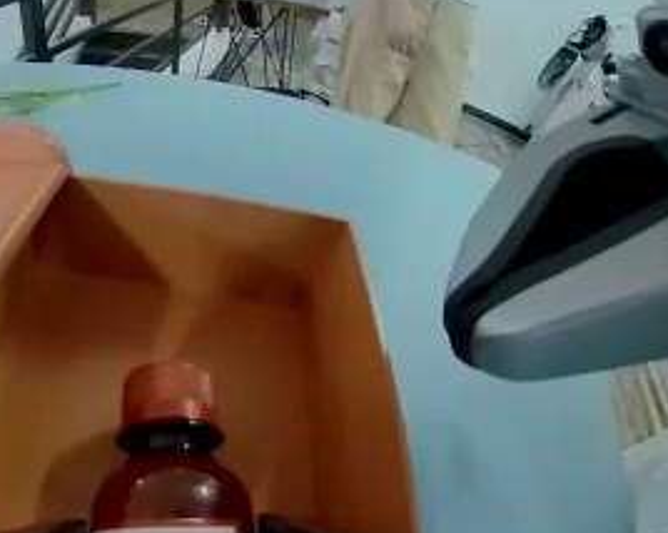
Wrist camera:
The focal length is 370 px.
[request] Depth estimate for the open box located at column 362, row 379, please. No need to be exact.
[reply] About 12 centimeters.
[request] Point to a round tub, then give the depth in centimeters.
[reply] Not in view.
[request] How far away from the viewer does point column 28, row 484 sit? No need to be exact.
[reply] About 8 centimeters.
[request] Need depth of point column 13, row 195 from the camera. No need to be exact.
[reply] About 10 centimeters.
